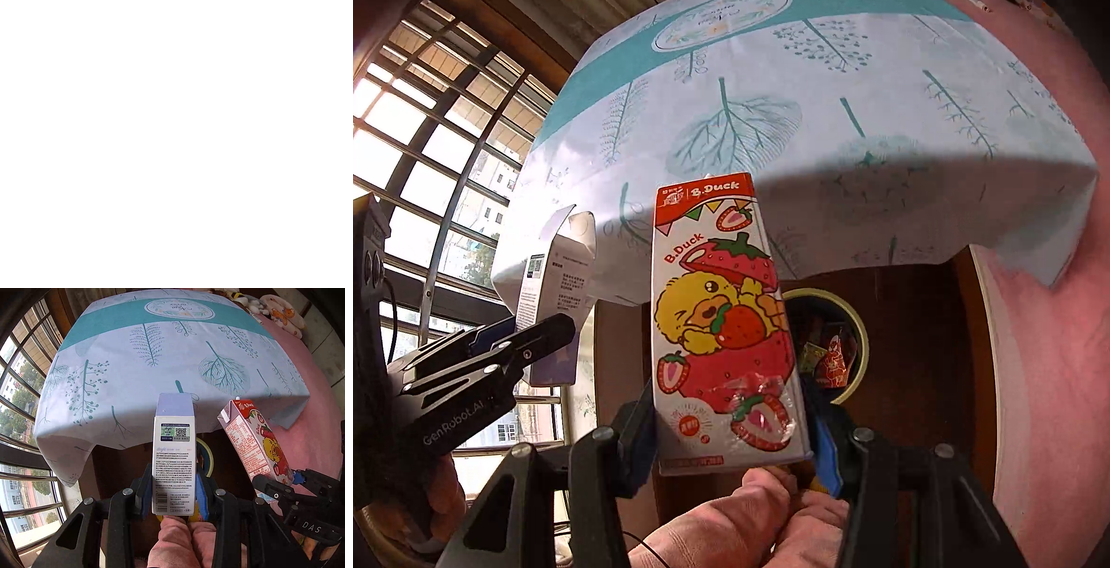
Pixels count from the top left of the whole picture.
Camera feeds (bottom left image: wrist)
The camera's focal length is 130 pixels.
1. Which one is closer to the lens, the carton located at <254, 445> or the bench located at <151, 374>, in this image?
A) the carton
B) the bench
A
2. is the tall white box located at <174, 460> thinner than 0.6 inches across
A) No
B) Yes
A
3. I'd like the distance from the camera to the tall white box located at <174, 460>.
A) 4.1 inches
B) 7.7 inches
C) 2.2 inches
A
